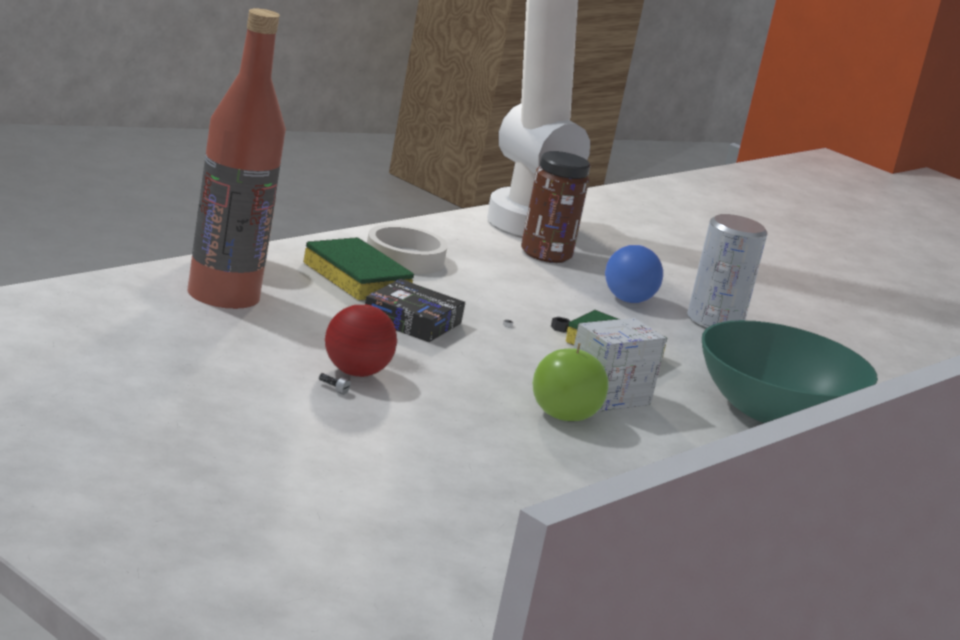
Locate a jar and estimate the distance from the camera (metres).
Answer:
(556, 207), 2.205 metres

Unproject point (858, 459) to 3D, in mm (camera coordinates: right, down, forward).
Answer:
(256, 94, 1273)

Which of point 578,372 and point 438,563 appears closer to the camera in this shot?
point 438,563

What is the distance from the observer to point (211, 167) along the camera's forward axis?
188.2 centimetres

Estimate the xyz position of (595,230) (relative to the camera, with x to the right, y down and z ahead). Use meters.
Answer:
(0.146, -0.113, 2.383)

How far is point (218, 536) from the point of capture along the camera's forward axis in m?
1.491

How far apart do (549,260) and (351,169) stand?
2.837m

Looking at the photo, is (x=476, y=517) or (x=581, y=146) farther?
(x=581, y=146)

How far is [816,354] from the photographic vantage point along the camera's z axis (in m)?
1.993

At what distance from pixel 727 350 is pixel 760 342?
0.044 meters

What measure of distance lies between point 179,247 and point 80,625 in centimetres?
296.0

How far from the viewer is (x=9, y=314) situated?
1.812 m

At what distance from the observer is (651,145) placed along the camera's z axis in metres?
5.794

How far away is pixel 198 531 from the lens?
58.77 inches

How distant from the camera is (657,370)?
1881 mm

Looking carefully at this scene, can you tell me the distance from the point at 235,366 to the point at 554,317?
0.403 metres

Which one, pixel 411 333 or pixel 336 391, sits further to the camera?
pixel 411 333

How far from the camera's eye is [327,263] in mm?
2047

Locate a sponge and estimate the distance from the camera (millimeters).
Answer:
(354, 265), 2034 millimeters
